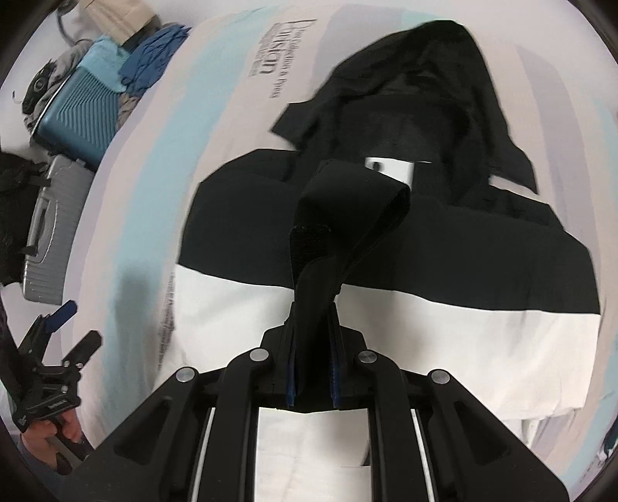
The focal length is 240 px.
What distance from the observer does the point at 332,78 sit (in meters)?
0.263

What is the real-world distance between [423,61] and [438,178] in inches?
7.52

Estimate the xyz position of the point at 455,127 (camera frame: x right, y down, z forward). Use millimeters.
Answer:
(173, -156, 230)

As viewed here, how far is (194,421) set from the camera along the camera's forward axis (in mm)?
50

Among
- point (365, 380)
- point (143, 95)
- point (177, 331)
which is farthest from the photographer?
point (143, 95)

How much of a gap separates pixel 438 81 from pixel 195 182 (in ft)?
1.288

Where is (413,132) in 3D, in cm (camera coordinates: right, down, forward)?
(11.5, -14.2, 24.0)

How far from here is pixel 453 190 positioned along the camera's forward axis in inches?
9.00

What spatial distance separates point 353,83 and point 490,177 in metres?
0.205

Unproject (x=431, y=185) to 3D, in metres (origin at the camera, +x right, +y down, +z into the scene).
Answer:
(0.126, -0.074, 0.233)

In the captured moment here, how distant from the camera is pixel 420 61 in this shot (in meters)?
0.233

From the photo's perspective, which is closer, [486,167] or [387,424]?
[387,424]

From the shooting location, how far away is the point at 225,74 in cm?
34.7

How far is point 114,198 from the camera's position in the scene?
0.347 m

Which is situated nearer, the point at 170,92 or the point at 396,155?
the point at 396,155

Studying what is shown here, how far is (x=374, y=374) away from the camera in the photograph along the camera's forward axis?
0.063 m

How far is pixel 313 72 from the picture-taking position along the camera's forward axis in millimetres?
311

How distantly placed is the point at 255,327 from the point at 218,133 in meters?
0.295

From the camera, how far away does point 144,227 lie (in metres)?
0.315

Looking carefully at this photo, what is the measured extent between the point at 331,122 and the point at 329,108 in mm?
20

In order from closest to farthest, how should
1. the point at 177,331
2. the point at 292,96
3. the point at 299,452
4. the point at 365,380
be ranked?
1. the point at 365,380
2. the point at 299,452
3. the point at 177,331
4. the point at 292,96

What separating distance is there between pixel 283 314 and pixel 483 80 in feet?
1.442

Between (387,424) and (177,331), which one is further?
(177,331)
